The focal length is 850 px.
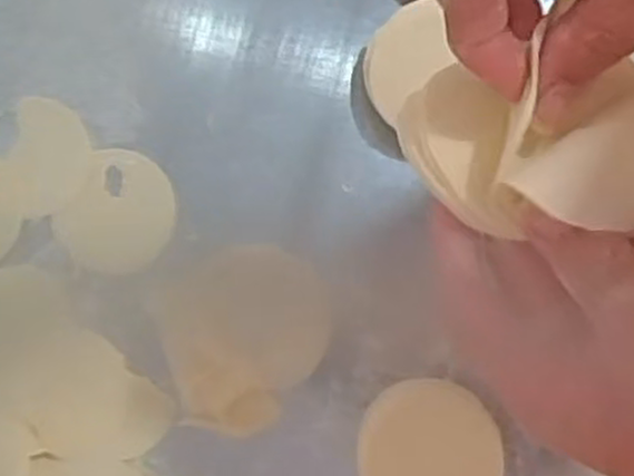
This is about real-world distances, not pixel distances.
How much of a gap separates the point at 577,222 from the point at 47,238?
1.322 ft

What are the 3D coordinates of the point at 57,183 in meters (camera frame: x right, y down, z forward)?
(-0.178, -0.038, 0.585)

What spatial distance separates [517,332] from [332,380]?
28.1 centimetres

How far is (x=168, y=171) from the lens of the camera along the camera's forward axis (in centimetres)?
58.7

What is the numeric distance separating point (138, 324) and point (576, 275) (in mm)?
352

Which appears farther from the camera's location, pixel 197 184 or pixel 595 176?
pixel 197 184

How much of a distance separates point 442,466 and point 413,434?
27 millimetres

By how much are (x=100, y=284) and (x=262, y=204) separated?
12.1cm

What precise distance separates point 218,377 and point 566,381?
31.5 centimetres

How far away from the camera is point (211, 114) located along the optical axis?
0.59m

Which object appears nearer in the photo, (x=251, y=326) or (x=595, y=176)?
(x=595, y=176)

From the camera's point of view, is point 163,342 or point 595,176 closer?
point 595,176

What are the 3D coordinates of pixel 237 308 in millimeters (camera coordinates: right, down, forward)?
(-52, 46, 565)

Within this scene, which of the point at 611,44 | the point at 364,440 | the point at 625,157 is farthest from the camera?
the point at 364,440

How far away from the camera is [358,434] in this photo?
554 millimetres

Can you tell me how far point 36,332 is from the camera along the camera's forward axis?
564 millimetres

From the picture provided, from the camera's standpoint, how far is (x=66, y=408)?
0.55 meters

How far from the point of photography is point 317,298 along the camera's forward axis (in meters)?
0.57

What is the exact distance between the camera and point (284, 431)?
556 millimetres

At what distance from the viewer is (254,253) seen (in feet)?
1.88

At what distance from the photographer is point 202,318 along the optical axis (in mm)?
564

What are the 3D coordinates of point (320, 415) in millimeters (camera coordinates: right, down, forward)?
(2, 115, 557)

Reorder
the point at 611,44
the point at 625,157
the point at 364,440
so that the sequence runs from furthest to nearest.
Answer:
1. the point at 364,440
2. the point at 625,157
3. the point at 611,44
